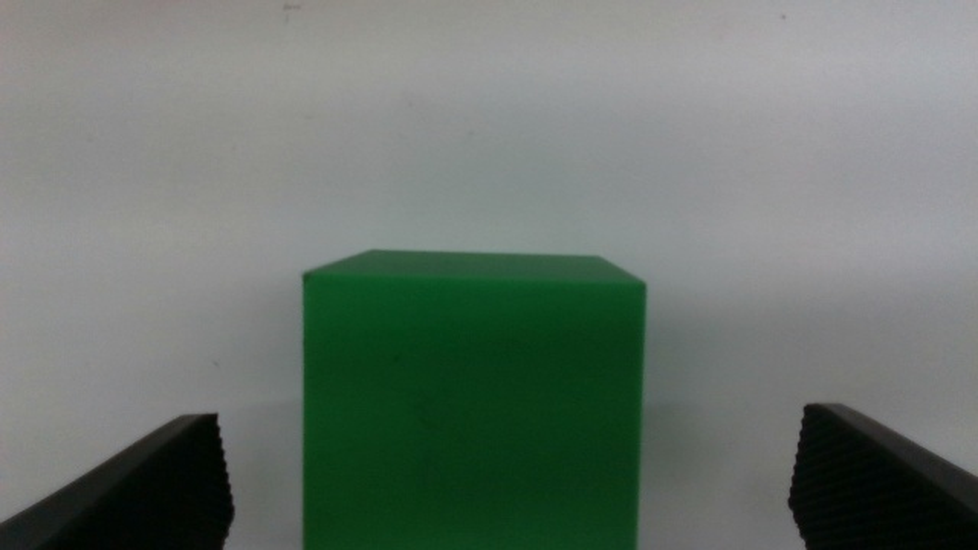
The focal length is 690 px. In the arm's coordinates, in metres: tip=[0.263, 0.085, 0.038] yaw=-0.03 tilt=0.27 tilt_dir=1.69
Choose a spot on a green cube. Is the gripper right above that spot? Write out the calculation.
Green cube: pixel (472, 399)
Going straight down, the gripper lands at: (527, 457)
Error right in the image ~ -0.008 m
Error up in the image ~ 0.012 m
Image right, in the arm's axes = (cos(yaw), sin(yaw)) = (cos(-0.03), sin(-0.03)) = (1.000, -0.030)
Image up, in the arm's axes = (-sin(yaw), cos(yaw)) = (0.030, 1.000)
Move = error right * image right + error up * image up = -0.008 * (1.000, -0.030) + 0.012 * (0.030, 1.000) = (-0.008, 0.012) m
New position = tip + move = (0.263, 0.085) + (-0.008, 0.012) = (0.255, 0.097) m
Distance to move = sqrt((-0.008)**2 + 0.012**2) = 0.014 m
Lined up (within 0.02 m)? 0.014 < 0.02, so yes
